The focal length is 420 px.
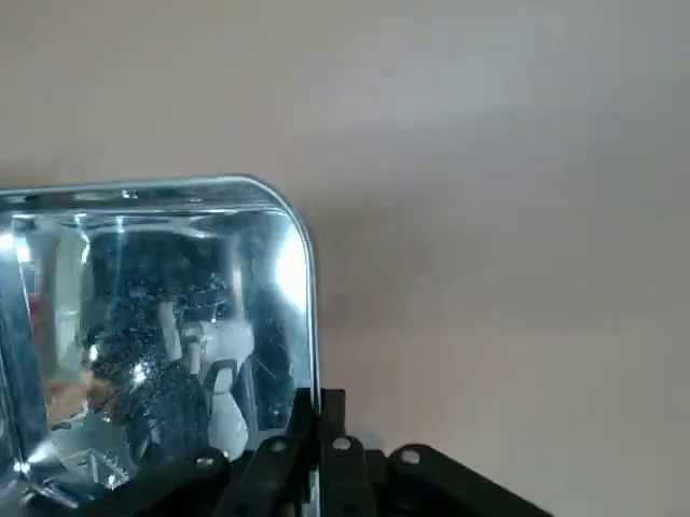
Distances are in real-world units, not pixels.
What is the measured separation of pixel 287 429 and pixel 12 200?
15.4 centimetres

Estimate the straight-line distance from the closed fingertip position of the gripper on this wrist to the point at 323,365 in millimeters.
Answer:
340

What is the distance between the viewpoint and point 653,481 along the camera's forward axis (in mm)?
497

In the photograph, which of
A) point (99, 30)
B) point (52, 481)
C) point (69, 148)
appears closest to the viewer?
point (52, 481)

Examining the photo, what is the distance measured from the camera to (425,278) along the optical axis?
0.46 metres

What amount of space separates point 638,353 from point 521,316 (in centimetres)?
13.8

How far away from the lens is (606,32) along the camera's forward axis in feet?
1.26

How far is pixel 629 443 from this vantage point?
487 mm

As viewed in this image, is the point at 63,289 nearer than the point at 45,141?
Yes

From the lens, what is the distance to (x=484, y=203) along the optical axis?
17.00 inches

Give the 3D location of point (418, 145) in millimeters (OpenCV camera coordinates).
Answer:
(73, -116, 423)

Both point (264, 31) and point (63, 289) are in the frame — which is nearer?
point (63, 289)

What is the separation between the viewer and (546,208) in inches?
16.86

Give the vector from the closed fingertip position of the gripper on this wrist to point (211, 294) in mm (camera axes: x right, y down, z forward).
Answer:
(-45, -41, 9)

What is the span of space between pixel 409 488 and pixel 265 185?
0.299 ft

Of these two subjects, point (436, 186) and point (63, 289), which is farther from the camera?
point (436, 186)

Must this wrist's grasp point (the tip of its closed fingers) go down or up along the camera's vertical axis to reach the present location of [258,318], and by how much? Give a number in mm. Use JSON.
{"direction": "up", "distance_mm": 32}

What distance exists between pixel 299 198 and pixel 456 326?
22.4 centimetres

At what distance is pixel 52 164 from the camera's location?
456 millimetres

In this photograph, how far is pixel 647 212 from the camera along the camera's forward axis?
42.2cm

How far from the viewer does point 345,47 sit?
0.41m

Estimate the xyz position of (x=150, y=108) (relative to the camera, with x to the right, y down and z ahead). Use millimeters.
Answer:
(-205, -160, 434)

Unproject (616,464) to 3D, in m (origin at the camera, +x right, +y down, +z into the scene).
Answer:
(0.322, 0.245, 0.495)

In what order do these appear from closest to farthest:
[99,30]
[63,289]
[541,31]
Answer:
[63,289] < [541,31] < [99,30]

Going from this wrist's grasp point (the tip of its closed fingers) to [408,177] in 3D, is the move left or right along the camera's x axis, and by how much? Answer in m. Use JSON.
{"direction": "right", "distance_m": 0.072}

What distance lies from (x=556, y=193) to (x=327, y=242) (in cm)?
24.3

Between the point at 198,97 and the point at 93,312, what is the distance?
31.4 cm
